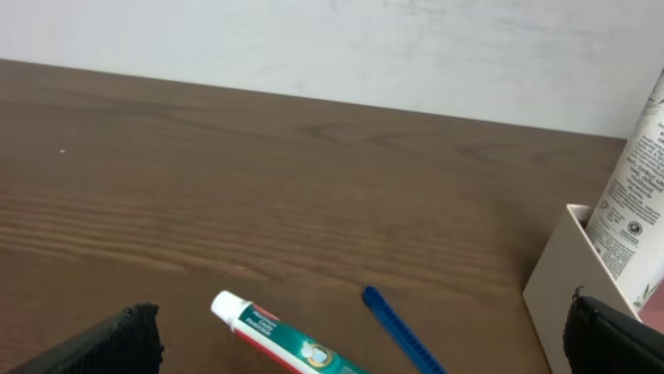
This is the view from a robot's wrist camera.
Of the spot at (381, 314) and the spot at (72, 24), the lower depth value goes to the spot at (381, 314).
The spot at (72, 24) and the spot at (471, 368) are 62.5 cm apart.
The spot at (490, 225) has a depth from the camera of 40.7 cm.
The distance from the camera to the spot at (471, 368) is 27.9 cm.
